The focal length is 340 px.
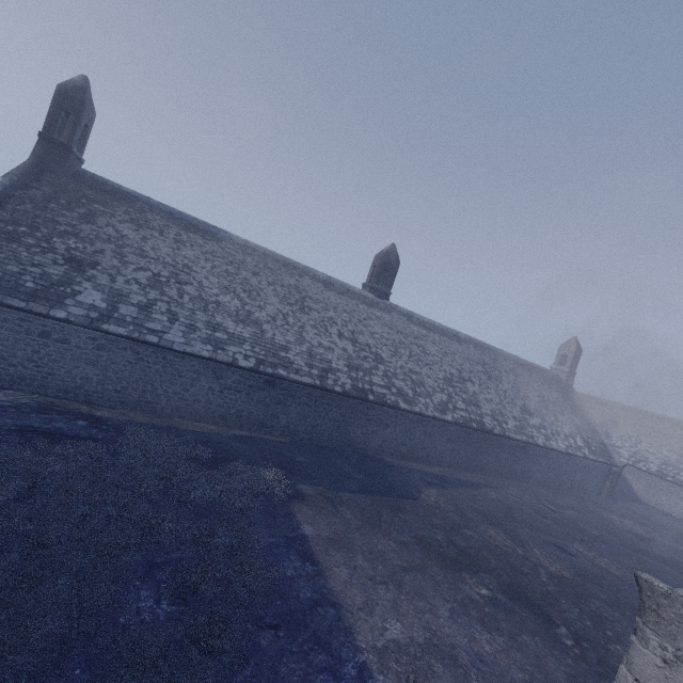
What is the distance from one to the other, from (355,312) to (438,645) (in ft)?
56.7

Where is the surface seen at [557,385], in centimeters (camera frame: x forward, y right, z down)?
(3222, 2039, 418)

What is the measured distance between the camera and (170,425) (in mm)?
13461

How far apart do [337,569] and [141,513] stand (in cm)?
481

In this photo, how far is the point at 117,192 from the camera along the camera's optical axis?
56.4 ft

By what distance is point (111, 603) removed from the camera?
17.6 feet

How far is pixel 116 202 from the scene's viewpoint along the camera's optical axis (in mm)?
16750

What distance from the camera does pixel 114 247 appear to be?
15086mm

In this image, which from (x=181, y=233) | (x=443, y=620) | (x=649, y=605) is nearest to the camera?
(x=649, y=605)

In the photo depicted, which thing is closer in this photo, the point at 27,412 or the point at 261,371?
the point at 27,412

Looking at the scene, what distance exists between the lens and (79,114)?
15922 mm

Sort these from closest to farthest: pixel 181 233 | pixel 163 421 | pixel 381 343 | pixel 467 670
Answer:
pixel 467 670
pixel 163 421
pixel 181 233
pixel 381 343

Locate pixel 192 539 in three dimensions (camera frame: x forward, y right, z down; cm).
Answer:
(748, -326, 433)

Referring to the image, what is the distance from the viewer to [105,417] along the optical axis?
12.2 meters

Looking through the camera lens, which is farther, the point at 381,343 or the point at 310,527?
the point at 381,343

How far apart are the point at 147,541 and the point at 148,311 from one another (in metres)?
9.83

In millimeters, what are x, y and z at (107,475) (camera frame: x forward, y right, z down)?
(8625, -5916, 3383)

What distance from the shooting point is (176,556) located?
282 inches

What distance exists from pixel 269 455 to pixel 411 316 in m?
15.9

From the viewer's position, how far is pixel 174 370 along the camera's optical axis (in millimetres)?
13992

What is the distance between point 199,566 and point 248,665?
78.6 inches

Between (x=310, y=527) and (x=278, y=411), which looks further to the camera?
(x=278, y=411)

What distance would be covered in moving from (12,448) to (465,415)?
68.0 feet
